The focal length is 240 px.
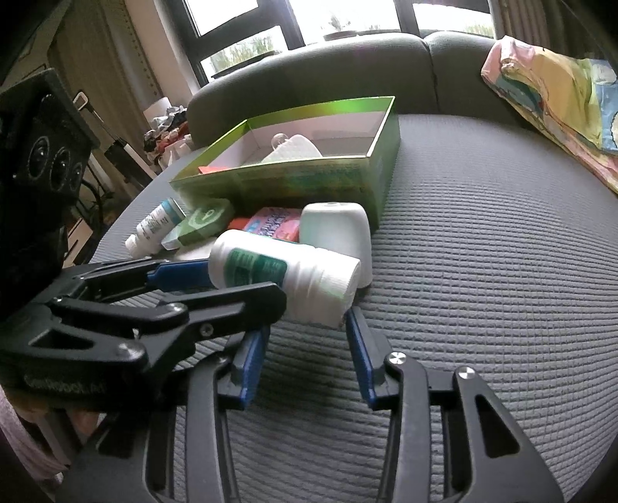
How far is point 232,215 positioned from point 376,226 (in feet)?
0.475

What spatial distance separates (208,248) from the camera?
0.215m

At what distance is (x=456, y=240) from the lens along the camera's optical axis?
16.9 centimetres

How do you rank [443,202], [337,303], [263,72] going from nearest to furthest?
[337,303]
[443,202]
[263,72]

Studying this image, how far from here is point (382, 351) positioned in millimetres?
80

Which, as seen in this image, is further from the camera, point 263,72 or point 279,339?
point 263,72

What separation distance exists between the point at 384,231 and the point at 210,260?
0.143 meters

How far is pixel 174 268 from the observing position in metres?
0.130

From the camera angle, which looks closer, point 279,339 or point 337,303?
point 337,303

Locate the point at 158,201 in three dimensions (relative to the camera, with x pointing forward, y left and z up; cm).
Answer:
(42.4, 32.3, 11.0)

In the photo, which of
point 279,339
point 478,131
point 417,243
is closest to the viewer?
point 279,339

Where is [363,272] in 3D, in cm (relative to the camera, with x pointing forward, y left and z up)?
(15.4, -3.5, -1.3)

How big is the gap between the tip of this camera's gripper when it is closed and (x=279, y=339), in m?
0.041

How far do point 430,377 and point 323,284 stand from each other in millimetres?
59

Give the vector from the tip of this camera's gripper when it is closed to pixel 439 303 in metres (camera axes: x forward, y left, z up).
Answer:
(0.011, -0.086, 0.003)

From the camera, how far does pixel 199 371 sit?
6.4cm

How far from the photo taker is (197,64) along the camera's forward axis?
1019 mm

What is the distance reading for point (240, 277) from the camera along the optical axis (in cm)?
11.6

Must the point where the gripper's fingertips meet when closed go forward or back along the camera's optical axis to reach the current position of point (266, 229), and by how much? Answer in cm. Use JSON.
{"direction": "forward", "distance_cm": 5.8}

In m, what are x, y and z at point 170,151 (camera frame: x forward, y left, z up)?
(0.695, 0.504, 0.368)

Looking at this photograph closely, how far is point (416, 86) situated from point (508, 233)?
42.8 centimetres

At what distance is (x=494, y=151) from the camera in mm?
247

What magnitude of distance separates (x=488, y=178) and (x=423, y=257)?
158 millimetres

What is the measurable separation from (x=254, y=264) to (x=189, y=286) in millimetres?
57

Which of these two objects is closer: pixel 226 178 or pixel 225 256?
pixel 225 256

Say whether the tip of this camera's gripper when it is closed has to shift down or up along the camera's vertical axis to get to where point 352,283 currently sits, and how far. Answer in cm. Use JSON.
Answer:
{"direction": "up", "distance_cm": 2.3}

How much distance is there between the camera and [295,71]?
47.0 cm
